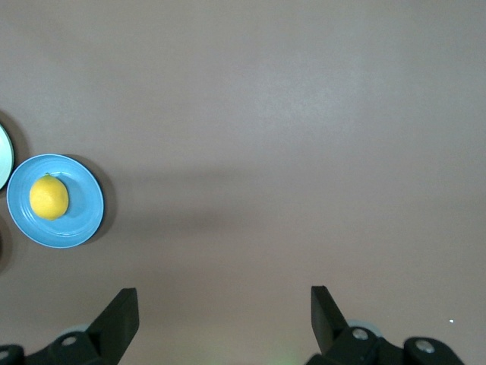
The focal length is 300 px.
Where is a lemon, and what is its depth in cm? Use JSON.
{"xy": [49, 198], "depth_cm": 56.1}
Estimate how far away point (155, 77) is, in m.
0.576
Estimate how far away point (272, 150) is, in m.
0.596
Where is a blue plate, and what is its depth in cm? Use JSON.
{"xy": [71, 230], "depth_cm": 62.1}
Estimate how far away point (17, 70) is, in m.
0.578
